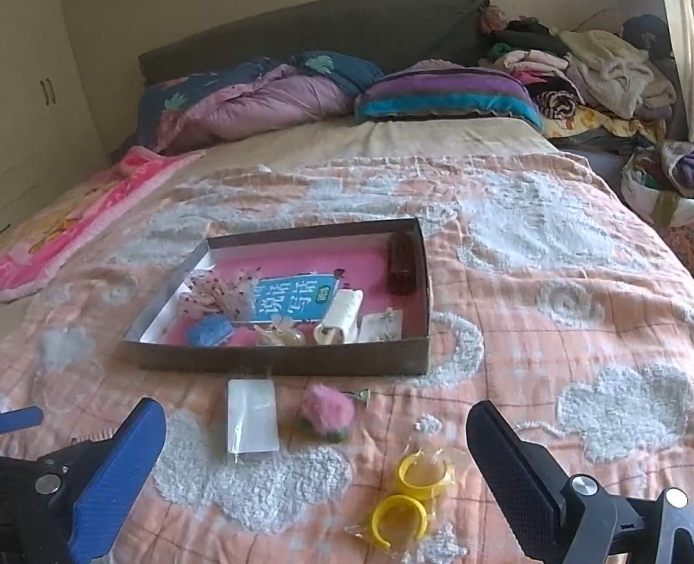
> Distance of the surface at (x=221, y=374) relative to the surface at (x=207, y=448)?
About 3.1 inches.
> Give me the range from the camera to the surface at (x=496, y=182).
About 25.2 inches.
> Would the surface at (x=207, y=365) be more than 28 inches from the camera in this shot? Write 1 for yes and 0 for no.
0
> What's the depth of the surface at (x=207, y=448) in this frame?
About 10.7 inches.
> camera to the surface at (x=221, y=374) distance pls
About 13.1 inches.
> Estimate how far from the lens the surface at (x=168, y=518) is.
About 8.7 inches.
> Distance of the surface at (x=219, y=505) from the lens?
About 9.1 inches.
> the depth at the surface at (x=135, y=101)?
About 88.2 inches.
